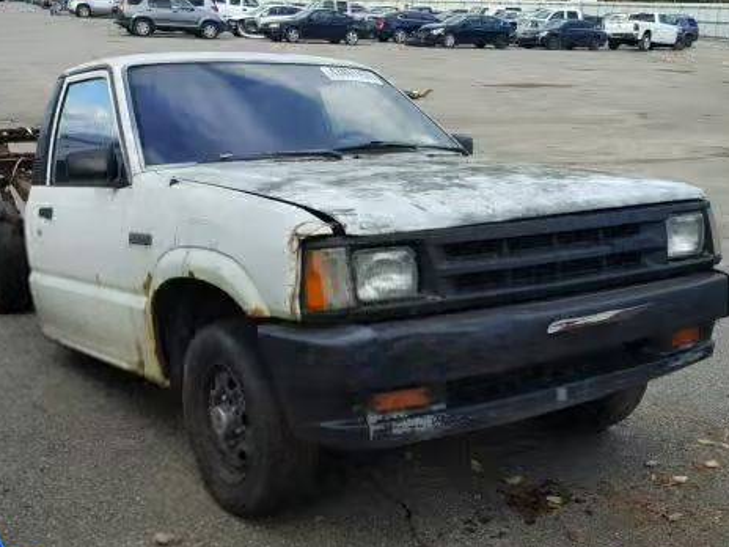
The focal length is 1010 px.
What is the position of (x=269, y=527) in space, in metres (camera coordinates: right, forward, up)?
(-0.34, 3.62, -0.92)

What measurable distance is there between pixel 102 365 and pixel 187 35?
4124 centimetres

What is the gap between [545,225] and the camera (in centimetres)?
350

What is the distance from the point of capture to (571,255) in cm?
355

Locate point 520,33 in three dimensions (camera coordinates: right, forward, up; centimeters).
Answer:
(754, 4909, 1156)

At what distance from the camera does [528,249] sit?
3474 mm

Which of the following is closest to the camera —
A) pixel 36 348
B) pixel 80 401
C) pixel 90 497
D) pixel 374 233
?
pixel 374 233

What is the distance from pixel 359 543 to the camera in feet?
11.6

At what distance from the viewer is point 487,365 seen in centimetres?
325

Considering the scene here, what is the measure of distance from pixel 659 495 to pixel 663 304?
2.58ft

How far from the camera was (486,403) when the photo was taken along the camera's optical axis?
11.0 feet

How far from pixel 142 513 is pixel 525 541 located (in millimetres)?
1406

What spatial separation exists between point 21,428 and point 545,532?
7.94 ft

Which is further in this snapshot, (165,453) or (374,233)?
(165,453)

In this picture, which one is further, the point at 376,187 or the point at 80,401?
the point at 80,401

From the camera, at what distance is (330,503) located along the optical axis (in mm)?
3825

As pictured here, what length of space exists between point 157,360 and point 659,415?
2.38 meters

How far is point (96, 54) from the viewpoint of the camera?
106 ft

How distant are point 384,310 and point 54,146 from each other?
263cm

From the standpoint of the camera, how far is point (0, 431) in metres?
4.52

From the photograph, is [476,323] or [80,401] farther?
[80,401]

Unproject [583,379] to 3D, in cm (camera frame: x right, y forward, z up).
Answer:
(78, 359, -38)

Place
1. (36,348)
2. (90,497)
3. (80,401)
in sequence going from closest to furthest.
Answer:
1. (90,497)
2. (80,401)
3. (36,348)
